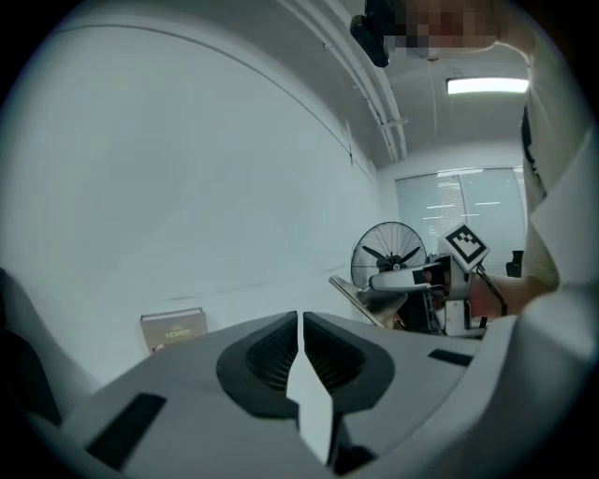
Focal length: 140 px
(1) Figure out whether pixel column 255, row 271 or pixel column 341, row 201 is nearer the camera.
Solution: Pixel column 255, row 271.
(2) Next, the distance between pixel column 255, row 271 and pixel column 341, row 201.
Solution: Approx. 84.9 centimeters.
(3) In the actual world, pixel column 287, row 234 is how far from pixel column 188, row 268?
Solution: Approx. 40.3 centimeters.
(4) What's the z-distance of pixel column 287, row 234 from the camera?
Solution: Approx. 62.3 centimeters.
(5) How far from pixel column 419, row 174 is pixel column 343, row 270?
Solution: Approx. 241.8 centimeters.
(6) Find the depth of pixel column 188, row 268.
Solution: Approx. 33.3 centimeters.
